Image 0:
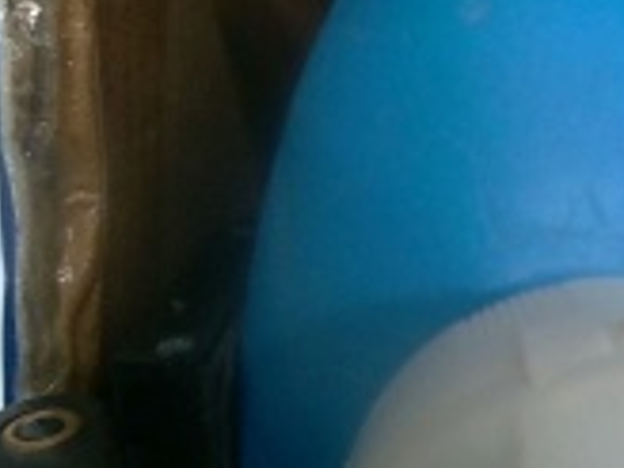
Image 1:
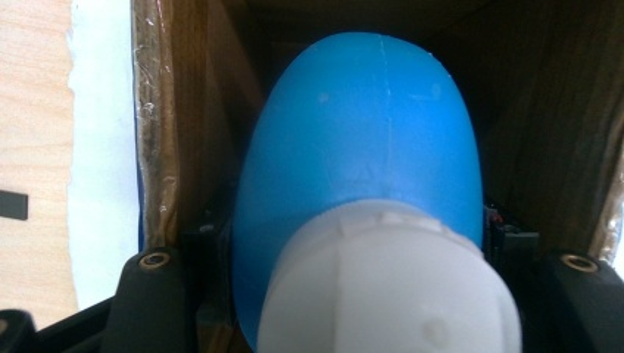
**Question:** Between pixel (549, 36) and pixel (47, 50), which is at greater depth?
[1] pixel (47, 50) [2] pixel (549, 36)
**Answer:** [1]

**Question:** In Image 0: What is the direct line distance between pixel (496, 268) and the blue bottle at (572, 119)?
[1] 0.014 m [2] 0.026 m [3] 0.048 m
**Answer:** [1]

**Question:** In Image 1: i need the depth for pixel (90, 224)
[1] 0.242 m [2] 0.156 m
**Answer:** [1]

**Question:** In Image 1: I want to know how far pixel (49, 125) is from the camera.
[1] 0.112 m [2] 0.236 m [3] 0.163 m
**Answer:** [2]

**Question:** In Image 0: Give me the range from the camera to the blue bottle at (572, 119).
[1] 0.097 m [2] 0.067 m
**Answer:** [2]

